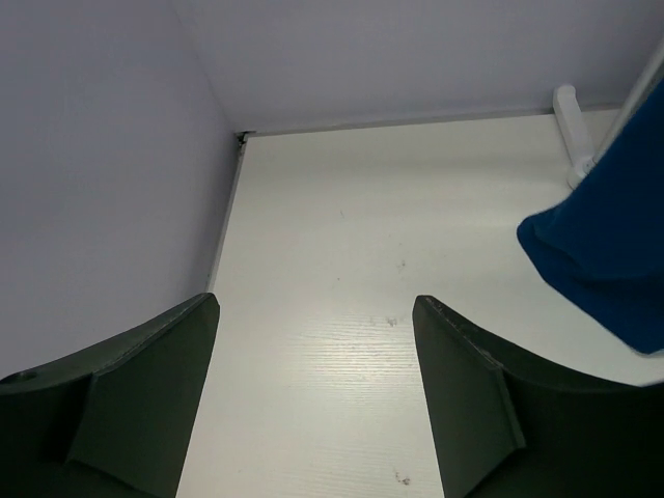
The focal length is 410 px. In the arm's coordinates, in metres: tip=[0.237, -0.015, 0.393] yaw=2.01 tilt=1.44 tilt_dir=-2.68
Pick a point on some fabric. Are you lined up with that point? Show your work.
Fabric: at (596, 246)
Spot straight below the gripper: (380, 441)
Error right in the picture ~ 0.259 m
Error up in the picture ~ 0.182 m
Picture right, in the arm's axes = (cos(yaw), sin(yaw)) = (cos(2.01), sin(2.01)) = (-0.425, 0.905)
Picture up, in the arm's axes = (-sin(yaw), cos(yaw)) = (-0.905, -0.425)
Move = error right * picture right + error up * picture up = 0.259 * (-0.425, 0.905) + 0.182 * (-0.905, -0.425) = (-0.275, 0.157) m
Goal = tip + move = (0.237, -0.015) + (-0.275, 0.157) = (-0.038, 0.142) m
Length of the move = sqrt((-0.275)**2 + 0.157**2) = 0.317 m
Lined up (within 0.02 m)? 0.317 >= 0.02, so no
